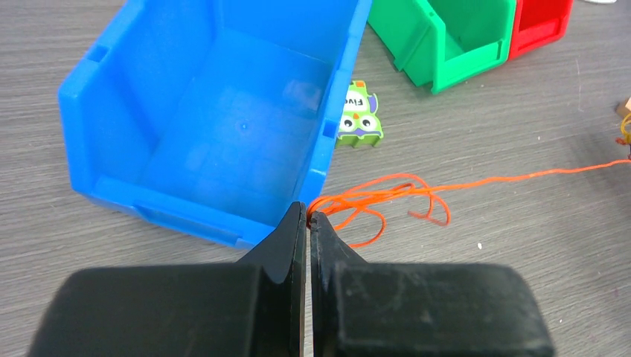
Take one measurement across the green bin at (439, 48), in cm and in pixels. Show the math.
Physical span ~ 14.0 cm
Edge pixels: (386, 46), (509, 46)
Span in pixels = 509 - 386 = 123 px
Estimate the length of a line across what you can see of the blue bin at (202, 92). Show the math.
Physical span ~ 15.0 cm
Edge pixels: (76, 65), (336, 132)
Span in pixels = sqrt((336 - 76)**2 + (132 - 65)**2) = 268 px
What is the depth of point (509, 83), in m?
0.408
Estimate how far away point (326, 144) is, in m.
0.188
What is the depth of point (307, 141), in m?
0.312
